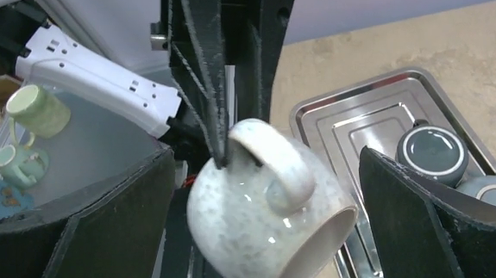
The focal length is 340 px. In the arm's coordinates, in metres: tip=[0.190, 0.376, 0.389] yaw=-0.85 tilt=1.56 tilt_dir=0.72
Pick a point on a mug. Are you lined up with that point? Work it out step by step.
Mug: at (273, 215)
Spot straight below the gripper: (269, 161)
Gap right in the image ≈ -0.005 m
Gap up in the image ≈ -0.013 m
Image right, in the arm's axes = (cos(yaw), sin(yaw)) = (cos(-0.85), sin(-0.85)) = (0.660, -0.751)
Image up, in the arm's axes = (-sin(yaw), cos(yaw)) = (0.751, 0.660)
Move = gap right · image right + gap up · image up = -0.005 · (0.660, -0.751) + (-0.013) · (0.751, 0.660) = (-0.013, -0.005) m
Goal = tip + move = (0.190, 0.376) + (-0.013, -0.005) = (0.177, 0.371) m
Distance to move = √((-0.013)² + (-0.005)²) = 0.014 m
Lined up (within 0.02 m)? 0.014 < 0.02, so yes
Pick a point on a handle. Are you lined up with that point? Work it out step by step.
Handle: at (293, 187)
Spot straight below the gripper: (269, 161)
Gap right in the image ≈ 0.010 m
Gap up in the image ≈ -0.010 m
Image right, in the arm's axes = (cos(yaw), sin(yaw)) = (cos(-0.85), sin(-0.85)) = (0.660, -0.751)
Image up, in the arm's axes = (-sin(yaw), cos(yaw)) = (0.751, 0.660)
Move = gap right · image right + gap up · image up = 0.010 · (0.660, -0.751) + (-0.010) · (0.751, 0.660) = (-0.001, -0.014) m
Goal = tip + move = (0.190, 0.376) + (-0.001, -0.014) = (0.189, 0.362) m
Distance to move = √((-0.001)² + (-0.014)²) = 0.014 m
Lined up (within 0.02 m)? 0.014 < 0.02, so yes
